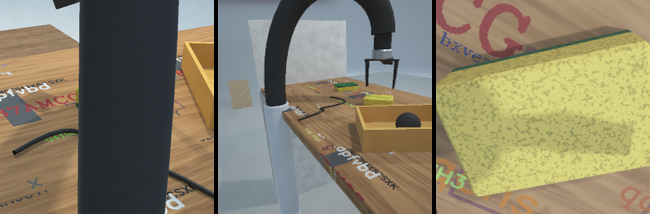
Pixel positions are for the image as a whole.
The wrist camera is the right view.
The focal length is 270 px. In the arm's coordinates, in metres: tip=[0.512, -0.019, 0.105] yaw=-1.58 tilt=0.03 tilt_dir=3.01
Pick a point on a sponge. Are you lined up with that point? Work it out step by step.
Sponge: pixel (552, 113)
Going straight down, the gripper lands at: (558, 142)
Error right in the picture ≈ -0.003 m
Error up in the picture ≈ 0.016 m
Picture right, in the arm's axes = (cos(yaw), sin(yaw)) = (cos(-1.58), sin(-1.58)) = (-0.009, -1.000)
Picture up, in the arm's axes = (-sin(yaw), cos(yaw)) = (1.000, -0.009)
Move = error right * picture right + error up * picture up = -0.003 * (-0.009, -1.000) + 0.016 * (1.000, -0.009) = (0.016, 0.003) m
New position = tip + move = (0.512, -0.019) + (0.016, 0.003) = (0.528, -0.016) m
Length of the move = sqrt(0.016^2 + 0.003^2) = 0.016 m
Lined up (within 0.02 m)? 0.016 < 0.02, so yes
